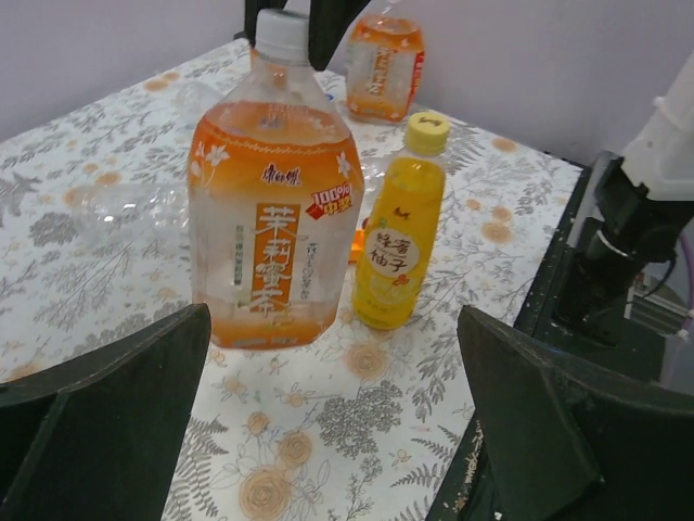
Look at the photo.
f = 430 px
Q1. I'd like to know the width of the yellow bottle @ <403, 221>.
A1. roughly 5.3 cm

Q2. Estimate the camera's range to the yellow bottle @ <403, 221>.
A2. roughly 33.3 cm

